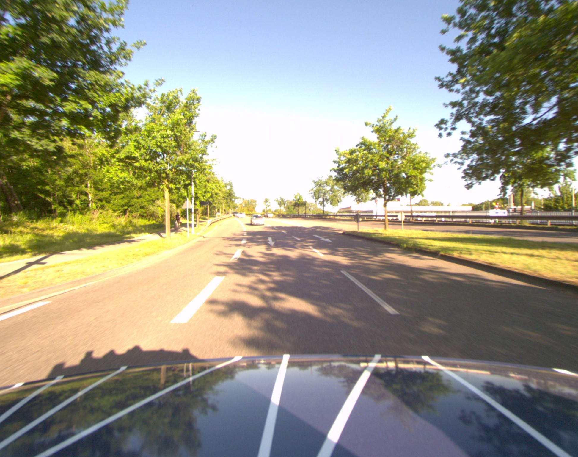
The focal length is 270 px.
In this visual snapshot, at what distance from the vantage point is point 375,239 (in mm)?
13654

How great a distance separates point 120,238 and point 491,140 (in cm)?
2046

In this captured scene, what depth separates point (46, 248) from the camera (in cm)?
1310

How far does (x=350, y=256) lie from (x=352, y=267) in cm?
202

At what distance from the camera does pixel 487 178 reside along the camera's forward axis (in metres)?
7.89

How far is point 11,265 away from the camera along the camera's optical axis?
9.59 m

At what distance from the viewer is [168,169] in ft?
54.6

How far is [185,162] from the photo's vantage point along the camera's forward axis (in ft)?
48.3

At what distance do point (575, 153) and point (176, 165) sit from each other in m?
15.5

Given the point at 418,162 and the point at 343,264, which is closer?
the point at 343,264

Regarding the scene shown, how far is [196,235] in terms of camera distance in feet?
69.8

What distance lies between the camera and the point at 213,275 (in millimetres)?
8150

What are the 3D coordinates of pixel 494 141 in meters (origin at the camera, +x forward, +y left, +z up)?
(8.44, -6.42, 2.72)

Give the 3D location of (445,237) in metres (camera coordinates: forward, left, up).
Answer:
(13.80, -7.94, -0.44)

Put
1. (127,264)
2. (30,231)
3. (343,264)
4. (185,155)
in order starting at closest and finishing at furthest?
(343,264), (127,264), (185,155), (30,231)

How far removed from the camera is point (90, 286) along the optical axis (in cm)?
731

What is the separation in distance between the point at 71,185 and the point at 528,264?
3471cm

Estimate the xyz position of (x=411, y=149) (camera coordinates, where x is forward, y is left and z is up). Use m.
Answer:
(16.25, -7.41, 4.79)

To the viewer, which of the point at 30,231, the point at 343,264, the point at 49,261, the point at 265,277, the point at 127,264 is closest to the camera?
the point at 265,277

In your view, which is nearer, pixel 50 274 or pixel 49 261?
pixel 50 274

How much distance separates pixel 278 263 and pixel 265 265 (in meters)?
0.46

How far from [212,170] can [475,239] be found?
22.3 meters

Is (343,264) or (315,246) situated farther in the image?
(315,246)
